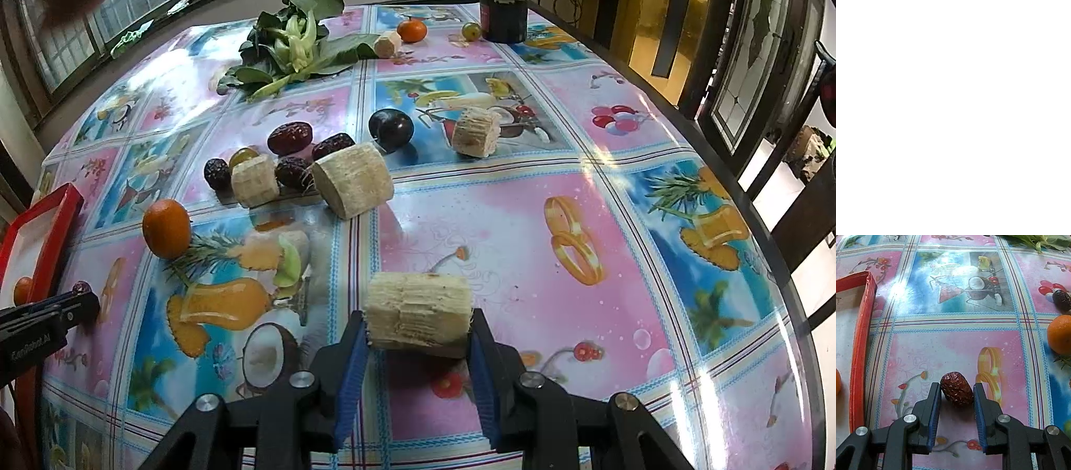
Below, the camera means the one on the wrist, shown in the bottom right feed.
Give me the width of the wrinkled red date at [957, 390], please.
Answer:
0.7 inches
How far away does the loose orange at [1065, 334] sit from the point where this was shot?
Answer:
4.2 inches
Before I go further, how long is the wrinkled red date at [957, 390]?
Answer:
1.1 inches
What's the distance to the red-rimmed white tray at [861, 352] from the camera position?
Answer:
4.7 inches
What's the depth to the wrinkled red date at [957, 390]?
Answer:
4.2 inches
